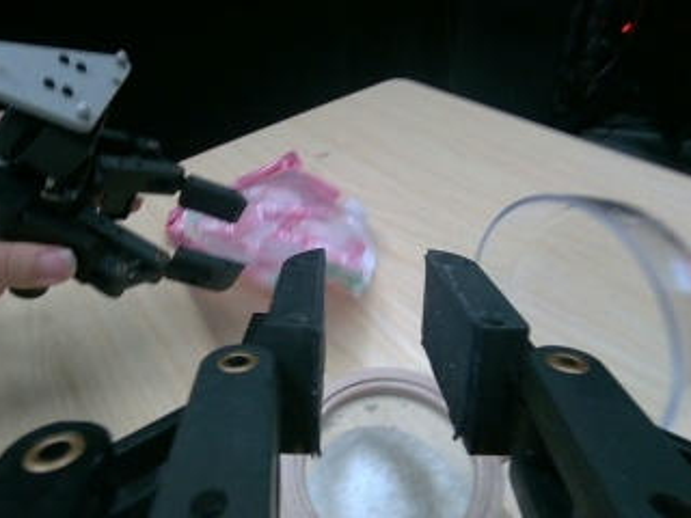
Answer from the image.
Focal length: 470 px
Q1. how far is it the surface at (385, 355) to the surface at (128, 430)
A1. 16.8 cm

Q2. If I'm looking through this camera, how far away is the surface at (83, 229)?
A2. 22.5 cm

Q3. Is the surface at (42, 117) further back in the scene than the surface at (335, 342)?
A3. no

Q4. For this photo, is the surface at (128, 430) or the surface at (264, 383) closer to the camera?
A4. the surface at (264, 383)

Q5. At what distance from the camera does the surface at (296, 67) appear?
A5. 123.9 cm

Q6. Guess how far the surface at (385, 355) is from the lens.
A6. 31.3 cm

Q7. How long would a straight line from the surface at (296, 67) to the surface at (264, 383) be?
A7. 129.2 cm

